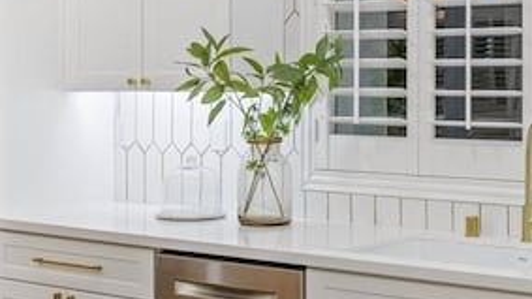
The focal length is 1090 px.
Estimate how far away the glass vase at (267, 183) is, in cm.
351.0
